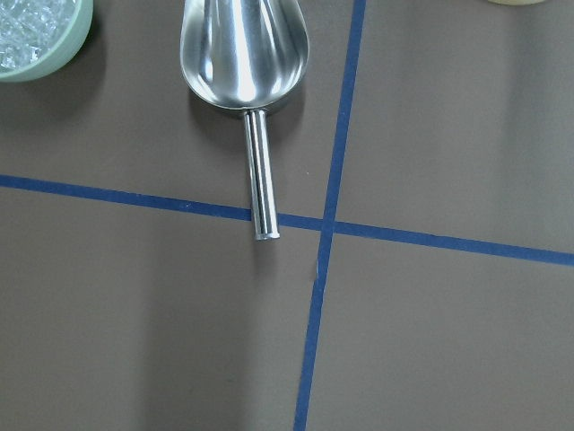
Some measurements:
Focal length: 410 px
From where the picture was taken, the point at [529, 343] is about 34 cm away.
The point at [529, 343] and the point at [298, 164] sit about 24 cm from each other.
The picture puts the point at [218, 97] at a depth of 32 cm.
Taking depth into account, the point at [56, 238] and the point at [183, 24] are 20 cm apart.
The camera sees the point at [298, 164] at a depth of 35 cm.
